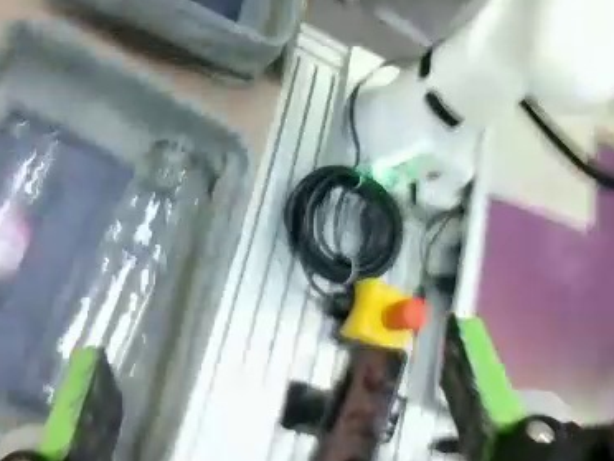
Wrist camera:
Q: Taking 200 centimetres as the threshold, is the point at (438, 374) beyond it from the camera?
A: Nope.
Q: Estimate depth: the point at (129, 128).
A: 47.5 centimetres.
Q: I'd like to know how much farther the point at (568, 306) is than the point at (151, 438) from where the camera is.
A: 47.0 centimetres.
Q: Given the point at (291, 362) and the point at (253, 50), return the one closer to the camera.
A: The point at (253, 50).
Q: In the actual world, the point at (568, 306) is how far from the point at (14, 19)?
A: 81.5 centimetres.
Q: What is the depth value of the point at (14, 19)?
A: 36.6 centimetres.
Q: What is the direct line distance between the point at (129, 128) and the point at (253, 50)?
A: 13.2 centimetres.
